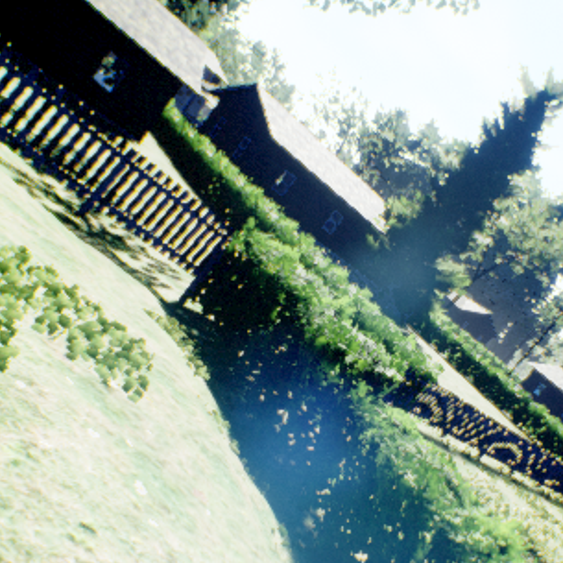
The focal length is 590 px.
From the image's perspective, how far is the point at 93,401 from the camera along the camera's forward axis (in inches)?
155

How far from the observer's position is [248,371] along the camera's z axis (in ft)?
29.1

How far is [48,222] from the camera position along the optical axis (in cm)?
836

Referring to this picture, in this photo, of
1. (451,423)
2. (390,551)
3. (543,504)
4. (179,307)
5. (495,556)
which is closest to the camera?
(495,556)

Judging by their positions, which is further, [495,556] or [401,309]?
[401,309]

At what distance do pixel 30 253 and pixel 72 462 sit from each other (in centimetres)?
299

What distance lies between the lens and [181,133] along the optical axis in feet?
121

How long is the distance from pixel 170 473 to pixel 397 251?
4206cm

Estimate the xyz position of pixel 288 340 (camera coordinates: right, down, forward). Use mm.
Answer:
(147, 930, 8904)

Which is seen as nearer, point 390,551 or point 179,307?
point 390,551

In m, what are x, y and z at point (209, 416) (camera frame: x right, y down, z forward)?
(-0.80, 1.57, 6.78)

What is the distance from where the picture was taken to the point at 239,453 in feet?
21.9

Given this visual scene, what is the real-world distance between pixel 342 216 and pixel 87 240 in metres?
34.4

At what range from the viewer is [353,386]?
8025 mm

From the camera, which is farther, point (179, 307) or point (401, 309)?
point (401, 309)

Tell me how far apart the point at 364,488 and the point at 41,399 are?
4.18 m

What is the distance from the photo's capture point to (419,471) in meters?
6.06

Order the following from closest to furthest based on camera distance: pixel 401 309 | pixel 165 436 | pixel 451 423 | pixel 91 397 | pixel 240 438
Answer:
pixel 91 397 < pixel 165 436 < pixel 240 438 < pixel 451 423 < pixel 401 309

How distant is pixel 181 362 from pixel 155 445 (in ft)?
11.3

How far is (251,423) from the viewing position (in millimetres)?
9009

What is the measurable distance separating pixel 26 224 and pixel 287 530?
4426 mm

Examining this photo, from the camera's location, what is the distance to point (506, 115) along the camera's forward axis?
4015cm

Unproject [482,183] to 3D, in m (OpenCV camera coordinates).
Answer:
(14.30, -6.72, 41.18)
